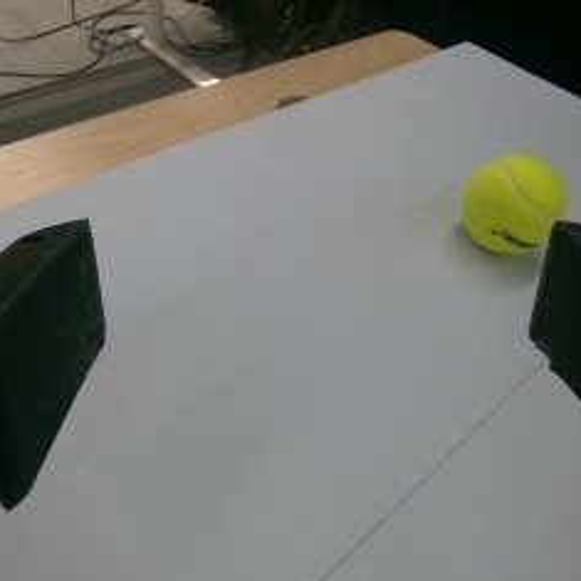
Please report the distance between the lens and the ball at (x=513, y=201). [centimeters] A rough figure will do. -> The ball at (x=513, y=201) has a depth from the camera of 33cm.
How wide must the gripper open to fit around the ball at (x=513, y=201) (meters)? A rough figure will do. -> To grasp the ball at (x=513, y=201), the gripper must open about 0.06m.
